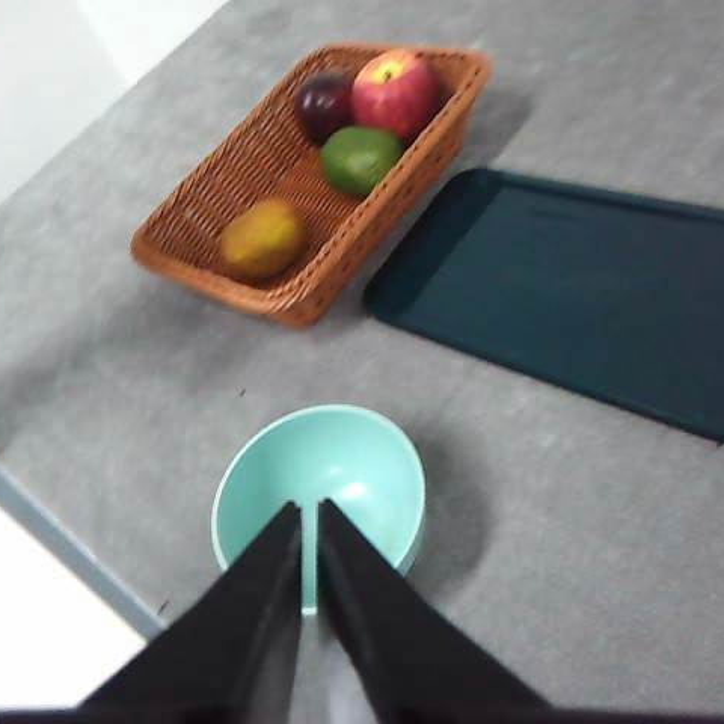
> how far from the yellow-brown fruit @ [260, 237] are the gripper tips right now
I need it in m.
About 0.420 m from the yellow-brown fruit @ [260, 237].
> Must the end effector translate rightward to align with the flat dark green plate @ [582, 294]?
Yes.
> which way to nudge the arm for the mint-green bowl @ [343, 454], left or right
Right, as far as I can tell.
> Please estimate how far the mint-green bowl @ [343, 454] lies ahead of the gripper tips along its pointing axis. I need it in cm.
26.0 cm or so.
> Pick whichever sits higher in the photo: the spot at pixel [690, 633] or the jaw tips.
In the photo, the jaw tips appear higher than the spot at pixel [690, 633].
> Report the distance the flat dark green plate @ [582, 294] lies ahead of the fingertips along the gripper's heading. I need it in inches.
Roughly 12.9 in ahead of the tips.
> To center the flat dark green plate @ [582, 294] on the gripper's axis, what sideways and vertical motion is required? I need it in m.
The gripper should go 0.181 m right and 0.050 m down.
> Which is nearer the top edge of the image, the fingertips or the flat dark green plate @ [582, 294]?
The flat dark green plate @ [582, 294] is nearer the top of the image than the fingertips.
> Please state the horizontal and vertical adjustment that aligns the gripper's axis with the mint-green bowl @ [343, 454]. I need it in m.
To center the mint-green bowl @ [343, 454] on the tool axis, the gripper moves 0.022 m right and 0.131 m down.
